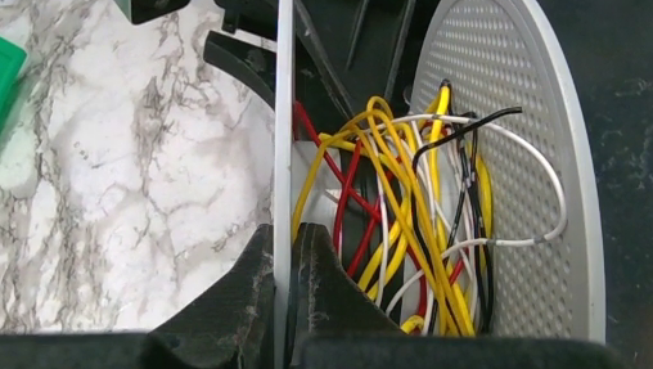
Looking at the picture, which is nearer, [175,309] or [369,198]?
[369,198]

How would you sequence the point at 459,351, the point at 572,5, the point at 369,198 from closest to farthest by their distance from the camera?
1. the point at 459,351
2. the point at 369,198
3. the point at 572,5

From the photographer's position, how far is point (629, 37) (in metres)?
0.527

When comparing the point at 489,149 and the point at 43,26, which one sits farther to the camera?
the point at 43,26

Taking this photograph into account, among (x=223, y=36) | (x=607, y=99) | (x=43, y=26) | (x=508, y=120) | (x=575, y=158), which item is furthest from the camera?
(x=43, y=26)

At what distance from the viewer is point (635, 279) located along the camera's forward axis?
42.3cm

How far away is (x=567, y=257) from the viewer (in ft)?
0.407

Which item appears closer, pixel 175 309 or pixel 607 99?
pixel 175 309

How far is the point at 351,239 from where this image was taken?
0.565ft

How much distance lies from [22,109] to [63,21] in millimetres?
121

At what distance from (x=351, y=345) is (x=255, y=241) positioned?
9.5 cm

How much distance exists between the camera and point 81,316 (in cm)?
45.0

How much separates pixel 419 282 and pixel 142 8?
0.791 feet

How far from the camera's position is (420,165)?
0.174 m

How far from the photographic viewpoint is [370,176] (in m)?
0.180

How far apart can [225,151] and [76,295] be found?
175 millimetres

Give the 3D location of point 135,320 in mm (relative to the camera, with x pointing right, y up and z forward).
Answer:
(-152, -108, 445)

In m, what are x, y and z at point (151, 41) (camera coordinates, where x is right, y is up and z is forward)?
(-0.187, 0.152, 0.585)

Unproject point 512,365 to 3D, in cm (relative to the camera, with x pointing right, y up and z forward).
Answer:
(1.1, -1.1, 3.4)

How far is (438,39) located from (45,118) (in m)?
0.469

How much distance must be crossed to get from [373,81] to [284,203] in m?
0.169

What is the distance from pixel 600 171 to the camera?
465mm

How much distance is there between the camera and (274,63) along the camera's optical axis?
32.9cm
